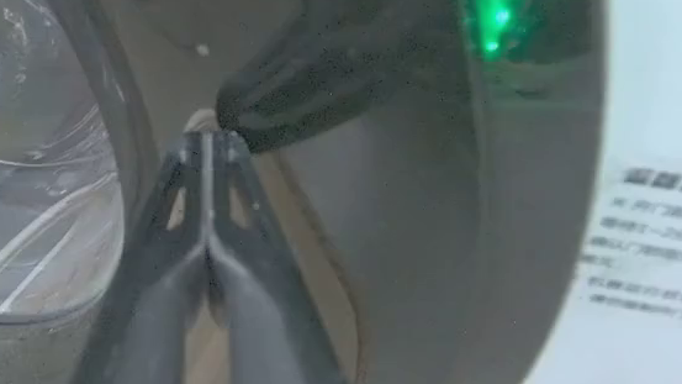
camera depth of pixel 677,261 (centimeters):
16
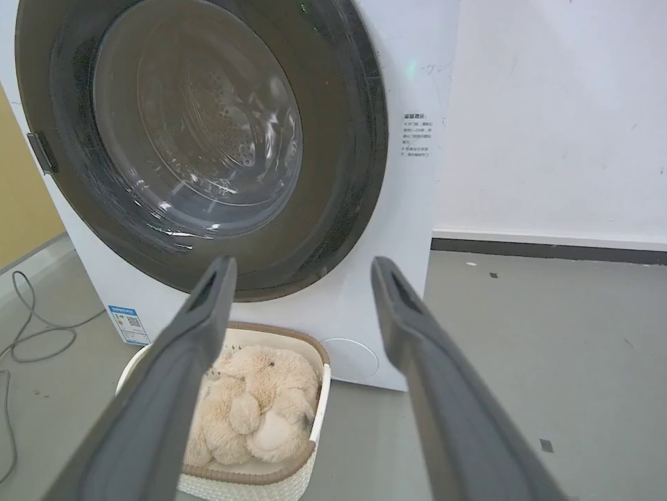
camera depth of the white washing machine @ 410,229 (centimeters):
44
